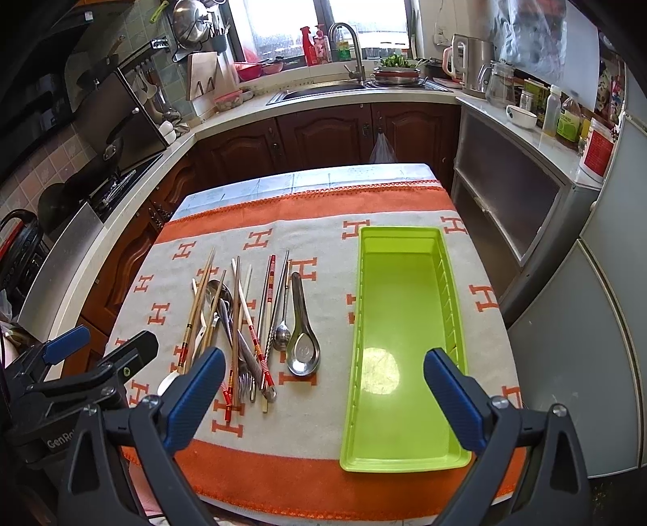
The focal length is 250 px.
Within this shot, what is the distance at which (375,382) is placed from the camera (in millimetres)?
253

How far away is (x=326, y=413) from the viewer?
0.791 ft

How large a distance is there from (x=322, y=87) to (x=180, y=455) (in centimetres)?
141.3

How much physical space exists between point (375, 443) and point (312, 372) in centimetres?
11.0

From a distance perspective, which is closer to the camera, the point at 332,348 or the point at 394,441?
the point at 394,441

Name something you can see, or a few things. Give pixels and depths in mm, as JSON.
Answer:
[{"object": "short steel soup spoon", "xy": [302, 344], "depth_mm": 296}, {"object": "long lime-green plastic tray", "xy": [404, 457], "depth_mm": 195}, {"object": "orange-and-cream H-patterned cloth", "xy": [307, 478], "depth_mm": 196}]

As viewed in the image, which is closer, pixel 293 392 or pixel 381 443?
pixel 381 443

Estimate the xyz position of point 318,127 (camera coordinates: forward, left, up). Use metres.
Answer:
(0.832, 0.022, 0.585)

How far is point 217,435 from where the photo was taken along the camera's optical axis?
233mm

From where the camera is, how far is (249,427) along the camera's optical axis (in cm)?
23.8

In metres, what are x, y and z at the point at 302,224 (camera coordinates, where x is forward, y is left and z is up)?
(0.435, 0.040, 0.097)

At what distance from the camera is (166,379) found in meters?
0.275

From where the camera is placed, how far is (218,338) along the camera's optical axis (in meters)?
0.318

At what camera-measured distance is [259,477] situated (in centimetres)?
19.9

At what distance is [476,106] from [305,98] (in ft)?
2.077

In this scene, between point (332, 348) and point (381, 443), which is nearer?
point (381, 443)

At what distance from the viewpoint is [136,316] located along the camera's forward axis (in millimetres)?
367

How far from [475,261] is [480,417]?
1.089 feet
